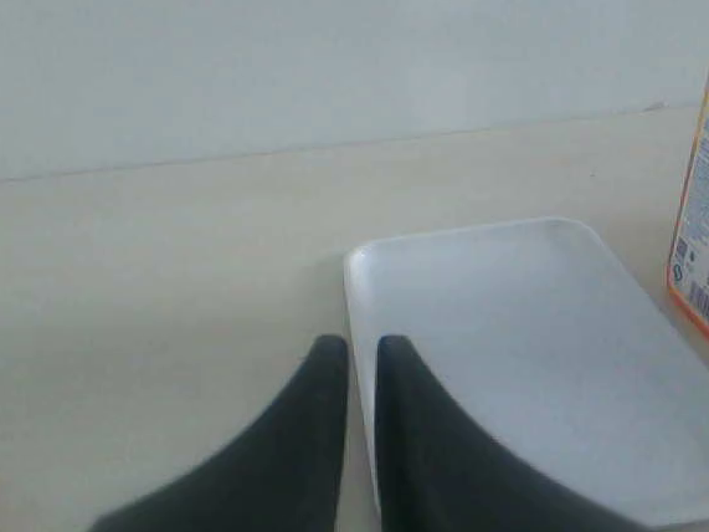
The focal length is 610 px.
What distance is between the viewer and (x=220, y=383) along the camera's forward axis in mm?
392

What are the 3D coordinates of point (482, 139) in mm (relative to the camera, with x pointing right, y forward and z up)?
(141, 667, 139)

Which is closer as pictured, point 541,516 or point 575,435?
point 541,516

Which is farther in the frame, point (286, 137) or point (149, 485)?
point (286, 137)

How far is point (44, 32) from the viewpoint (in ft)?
1.97

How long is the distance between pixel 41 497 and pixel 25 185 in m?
0.45

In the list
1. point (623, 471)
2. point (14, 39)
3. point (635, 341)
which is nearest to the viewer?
point (623, 471)

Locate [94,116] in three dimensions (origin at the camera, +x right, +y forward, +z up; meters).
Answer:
(-0.275, 0.653, 0.159)

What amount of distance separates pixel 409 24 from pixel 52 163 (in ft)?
1.36

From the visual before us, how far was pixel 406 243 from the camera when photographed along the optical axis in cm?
50.4

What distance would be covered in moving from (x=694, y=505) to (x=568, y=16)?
49.5 centimetres

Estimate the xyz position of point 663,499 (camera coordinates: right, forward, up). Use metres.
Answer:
(0.147, 0.296, -0.110)

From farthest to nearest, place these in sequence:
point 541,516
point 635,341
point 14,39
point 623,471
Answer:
1. point 14,39
2. point 635,341
3. point 623,471
4. point 541,516

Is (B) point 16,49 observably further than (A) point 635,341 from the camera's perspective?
Yes

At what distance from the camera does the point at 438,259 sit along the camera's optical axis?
480mm

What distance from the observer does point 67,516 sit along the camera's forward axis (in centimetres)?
32.4

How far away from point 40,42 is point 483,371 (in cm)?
53.3

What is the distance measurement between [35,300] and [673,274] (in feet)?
1.54

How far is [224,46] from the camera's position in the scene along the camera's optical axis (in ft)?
2.03

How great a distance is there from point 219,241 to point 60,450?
0.734 ft

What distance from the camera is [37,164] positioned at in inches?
26.88

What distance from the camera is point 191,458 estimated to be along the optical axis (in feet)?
1.14

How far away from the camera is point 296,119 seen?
0.67m
